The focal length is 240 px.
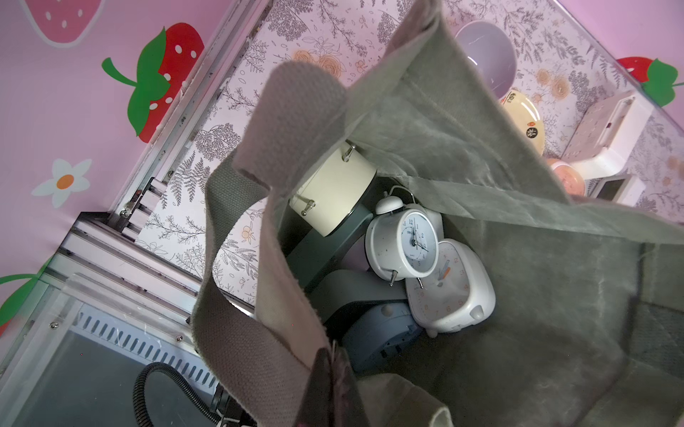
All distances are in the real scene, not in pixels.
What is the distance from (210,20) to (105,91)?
17.7 centimetres

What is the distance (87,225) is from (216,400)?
0.959 ft

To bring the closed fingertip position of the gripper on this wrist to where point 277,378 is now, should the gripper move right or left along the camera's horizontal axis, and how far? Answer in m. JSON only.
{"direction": "left", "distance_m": 0.027}

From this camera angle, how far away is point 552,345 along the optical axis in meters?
0.202

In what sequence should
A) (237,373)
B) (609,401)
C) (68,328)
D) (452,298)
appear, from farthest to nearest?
1. (68,328)
2. (452,298)
3. (609,401)
4. (237,373)

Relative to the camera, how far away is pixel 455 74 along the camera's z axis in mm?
98

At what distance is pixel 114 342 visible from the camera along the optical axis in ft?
1.107

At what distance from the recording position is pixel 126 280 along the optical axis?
0.349 metres

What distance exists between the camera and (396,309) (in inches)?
10.82

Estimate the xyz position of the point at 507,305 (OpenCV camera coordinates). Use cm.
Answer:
(17.2, 7.7, 23.6)

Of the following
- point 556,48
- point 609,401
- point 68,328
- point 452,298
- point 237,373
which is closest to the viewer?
point 237,373

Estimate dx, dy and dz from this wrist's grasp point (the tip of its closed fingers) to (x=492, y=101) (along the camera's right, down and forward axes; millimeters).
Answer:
(68, -99, 7)

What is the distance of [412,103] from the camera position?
0.393ft

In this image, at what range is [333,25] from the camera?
380 millimetres

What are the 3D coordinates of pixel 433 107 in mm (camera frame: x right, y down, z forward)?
(49, -52, 117)

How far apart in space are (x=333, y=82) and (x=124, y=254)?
40.8 cm

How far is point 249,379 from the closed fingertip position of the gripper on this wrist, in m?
0.051

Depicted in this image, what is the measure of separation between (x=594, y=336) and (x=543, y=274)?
0.050 meters

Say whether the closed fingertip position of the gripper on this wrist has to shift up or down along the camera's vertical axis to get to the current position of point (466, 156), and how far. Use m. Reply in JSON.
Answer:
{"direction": "up", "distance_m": 0.087}

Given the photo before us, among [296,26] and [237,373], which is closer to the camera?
[237,373]

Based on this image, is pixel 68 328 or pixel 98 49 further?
pixel 68 328

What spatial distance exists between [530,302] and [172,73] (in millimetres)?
505

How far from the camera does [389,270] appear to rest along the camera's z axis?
0.268m

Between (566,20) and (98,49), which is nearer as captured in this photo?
(98,49)

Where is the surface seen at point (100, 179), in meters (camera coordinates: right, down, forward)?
(-0.318, -0.054, 0.326)

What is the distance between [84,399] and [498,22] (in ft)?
2.828

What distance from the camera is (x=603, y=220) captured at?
0.143 metres
